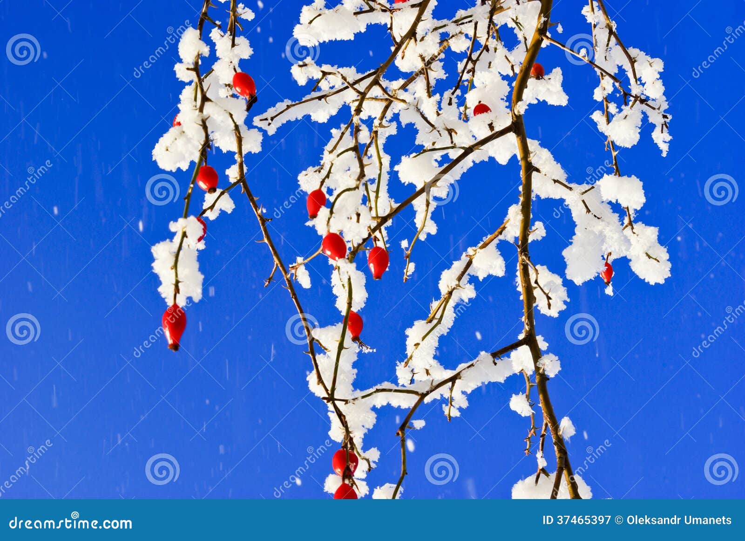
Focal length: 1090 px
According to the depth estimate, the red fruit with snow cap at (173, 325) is 18.8 inches from the camera.
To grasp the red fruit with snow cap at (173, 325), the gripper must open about 0.4 inches.
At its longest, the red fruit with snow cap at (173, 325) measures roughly 0.8 inches.
